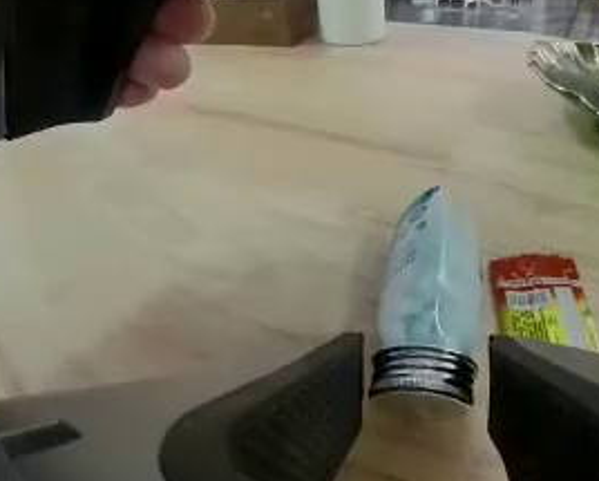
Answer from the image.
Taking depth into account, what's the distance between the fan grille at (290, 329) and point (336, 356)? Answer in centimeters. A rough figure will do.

Not in frame.

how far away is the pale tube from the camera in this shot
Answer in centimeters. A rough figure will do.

Approximately 11 centimetres.

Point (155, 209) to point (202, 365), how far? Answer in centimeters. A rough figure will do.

Approximately 11 centimetres.

